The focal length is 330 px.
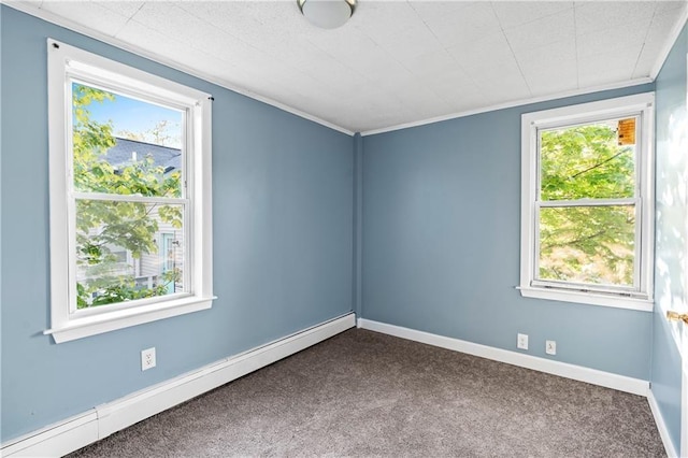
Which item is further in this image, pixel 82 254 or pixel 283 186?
pixel 283 186

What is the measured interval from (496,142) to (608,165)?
35.5 inches

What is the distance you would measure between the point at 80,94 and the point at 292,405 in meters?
2.47

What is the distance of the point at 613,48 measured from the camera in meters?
2.11

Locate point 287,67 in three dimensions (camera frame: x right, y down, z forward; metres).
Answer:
(-0.40, -1.15, 2.39)

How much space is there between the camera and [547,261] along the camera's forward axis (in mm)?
3025

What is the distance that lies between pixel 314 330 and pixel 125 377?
1.79m

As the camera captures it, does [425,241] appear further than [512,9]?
Yes

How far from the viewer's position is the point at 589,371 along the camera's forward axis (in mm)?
2738

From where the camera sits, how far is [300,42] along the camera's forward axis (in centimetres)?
204

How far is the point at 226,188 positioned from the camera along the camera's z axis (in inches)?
108

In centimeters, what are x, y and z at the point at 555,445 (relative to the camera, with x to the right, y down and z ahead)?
(126, 129, 199)

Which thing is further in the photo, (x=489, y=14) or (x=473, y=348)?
(x=473, y=348)

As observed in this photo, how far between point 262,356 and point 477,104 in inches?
120

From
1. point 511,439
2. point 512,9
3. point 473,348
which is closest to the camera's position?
point 512,9

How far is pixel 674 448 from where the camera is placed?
181 cm

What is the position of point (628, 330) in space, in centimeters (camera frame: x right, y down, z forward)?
(221, 79, 260)

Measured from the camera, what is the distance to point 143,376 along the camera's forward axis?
2238 millimetres

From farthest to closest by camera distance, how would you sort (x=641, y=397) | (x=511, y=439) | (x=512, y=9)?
(x=641, y=397), (x=511, y=439), (x=512, y=9)

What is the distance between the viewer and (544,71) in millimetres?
2436

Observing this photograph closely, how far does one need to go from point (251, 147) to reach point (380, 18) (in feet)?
5.15

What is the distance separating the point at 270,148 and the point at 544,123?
8.14 feet

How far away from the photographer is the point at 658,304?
2.35 metres
